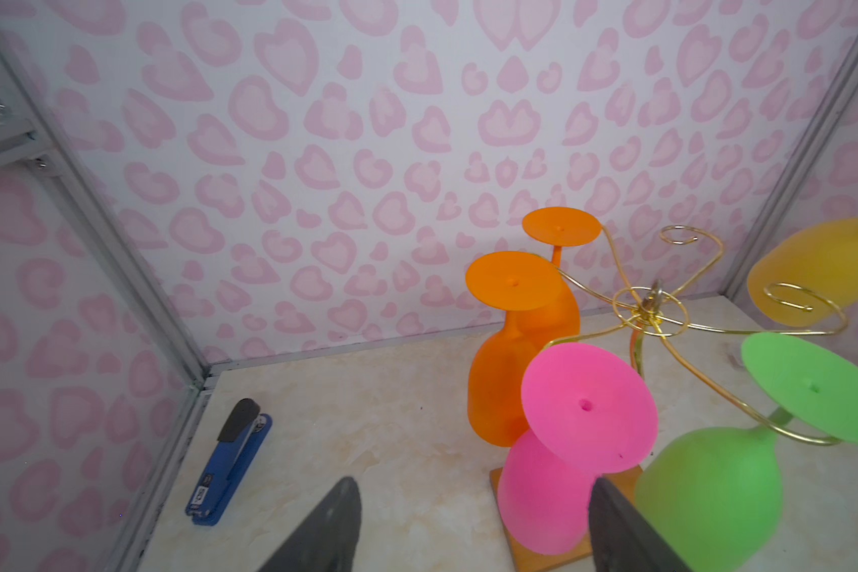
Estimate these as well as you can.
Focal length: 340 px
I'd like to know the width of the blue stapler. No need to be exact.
5 centimeters
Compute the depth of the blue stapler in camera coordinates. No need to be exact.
50 centimeters
